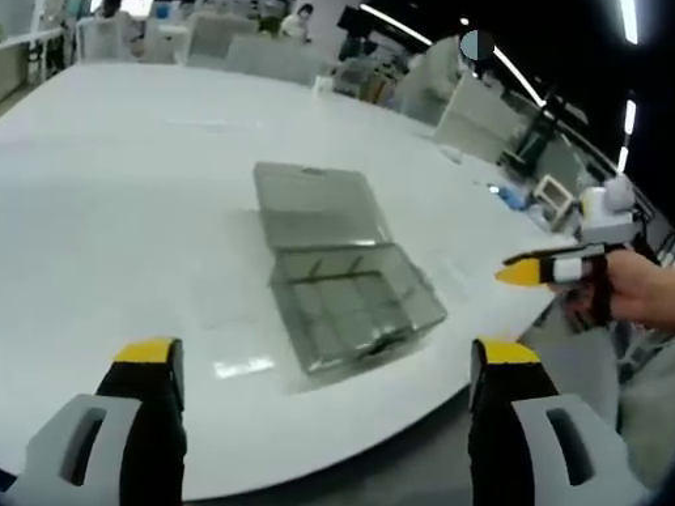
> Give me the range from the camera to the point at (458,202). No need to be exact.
Somewhere near 694 millimeters.
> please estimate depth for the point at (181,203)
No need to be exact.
312 millimeters.
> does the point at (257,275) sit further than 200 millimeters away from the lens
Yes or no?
yes
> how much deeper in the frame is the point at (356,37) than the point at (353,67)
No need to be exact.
By about 463 millimeters.
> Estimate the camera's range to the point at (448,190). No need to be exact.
Approximately 730 millimeters.
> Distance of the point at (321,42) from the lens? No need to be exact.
Roughly 3693 millimeters.
